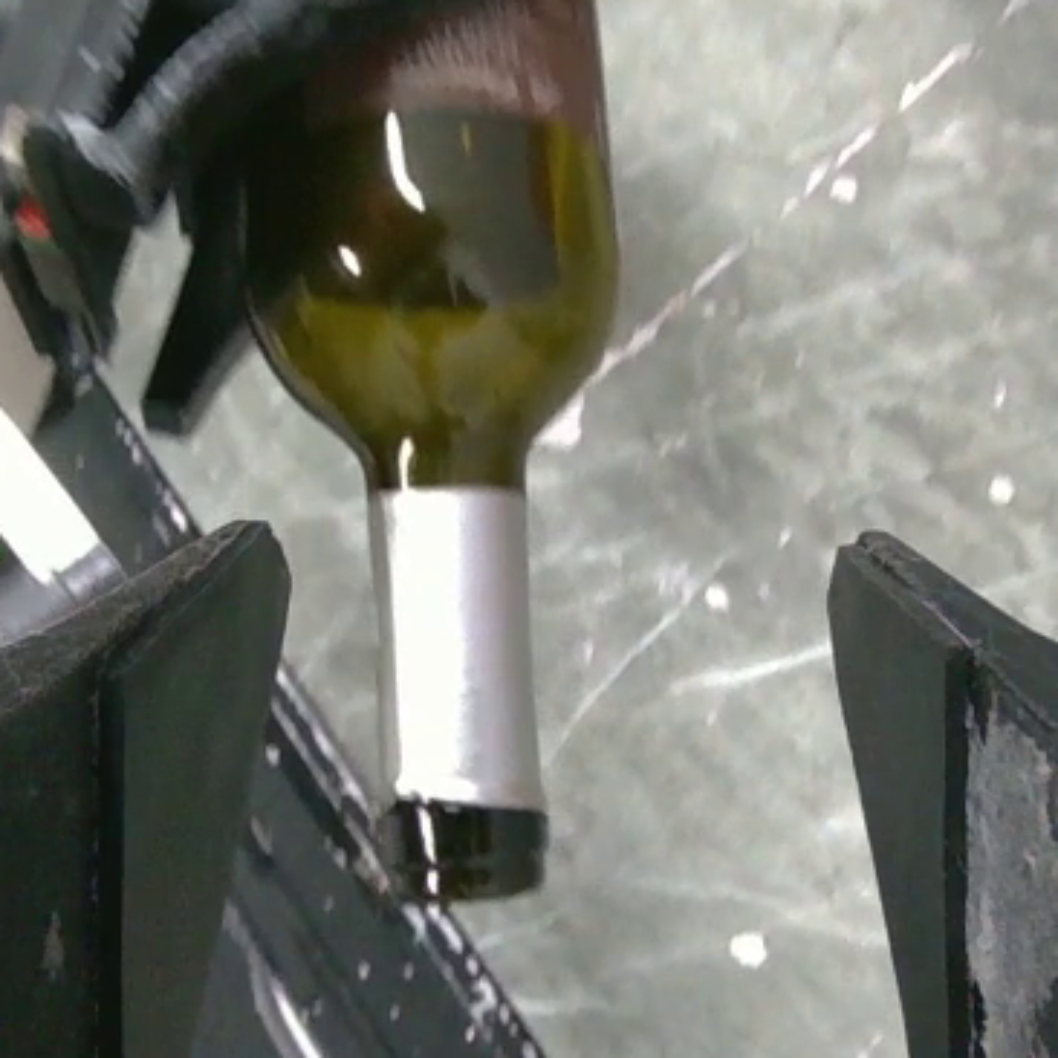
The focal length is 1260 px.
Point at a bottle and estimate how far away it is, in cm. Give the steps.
Pixel: (426, 195)
Edge pixels: (409, 28), (490, 898)
Apparent size = √((490 − 409)² + (898 − 28)²) = 874 px
Actual size ≈ 14.9 cm
Distance = focal length × actual size ÷ apparent size = 1260 × 14.9 ÷ 874 = 21.5 cm
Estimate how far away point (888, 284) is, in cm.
41.2
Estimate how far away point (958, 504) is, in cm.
39.1
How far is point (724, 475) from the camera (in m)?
0.414
